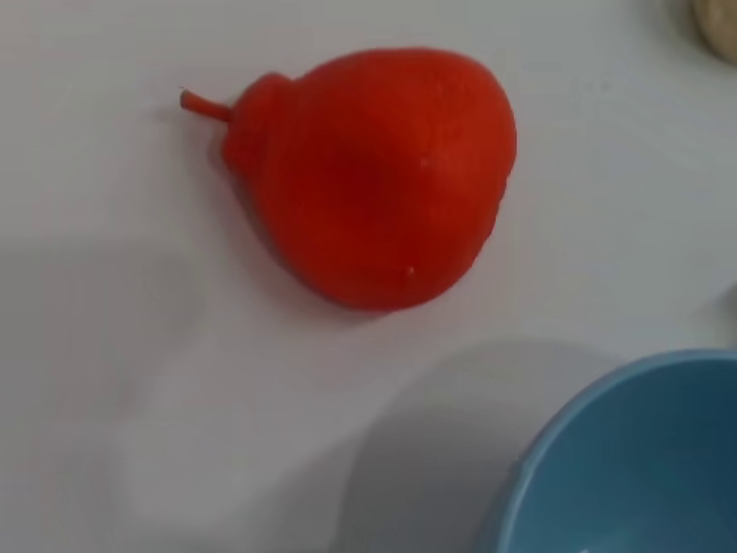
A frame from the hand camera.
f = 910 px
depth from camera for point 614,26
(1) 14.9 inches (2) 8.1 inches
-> 1
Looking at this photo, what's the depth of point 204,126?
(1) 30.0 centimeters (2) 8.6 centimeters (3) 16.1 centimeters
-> 1
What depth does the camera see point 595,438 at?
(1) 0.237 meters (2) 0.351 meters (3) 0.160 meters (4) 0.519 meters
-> 1
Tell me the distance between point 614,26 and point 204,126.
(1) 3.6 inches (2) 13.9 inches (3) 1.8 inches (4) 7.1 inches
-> 4
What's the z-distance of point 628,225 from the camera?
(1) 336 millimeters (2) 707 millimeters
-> 1
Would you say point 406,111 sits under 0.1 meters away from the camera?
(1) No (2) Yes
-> 1
